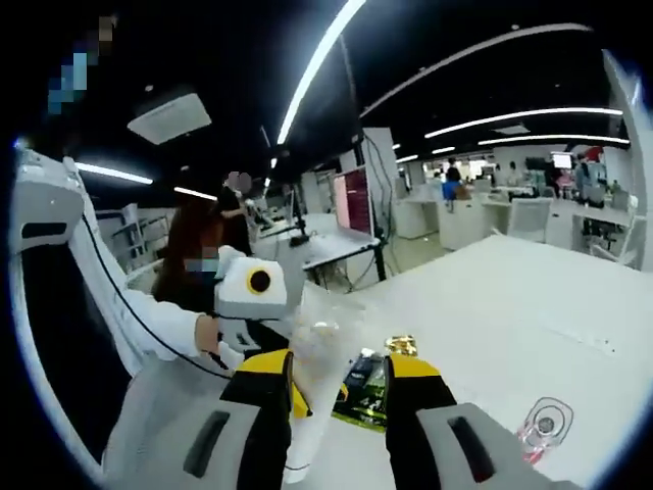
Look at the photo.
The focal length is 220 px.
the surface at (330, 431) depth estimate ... 9.4 in
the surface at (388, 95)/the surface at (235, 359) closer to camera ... The surface at (235, 359)
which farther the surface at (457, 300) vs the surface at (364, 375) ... The surface at (457, 300)
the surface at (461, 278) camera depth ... 24.2 in
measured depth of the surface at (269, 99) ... 90.2 in
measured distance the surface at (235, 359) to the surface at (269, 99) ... 126.6 in
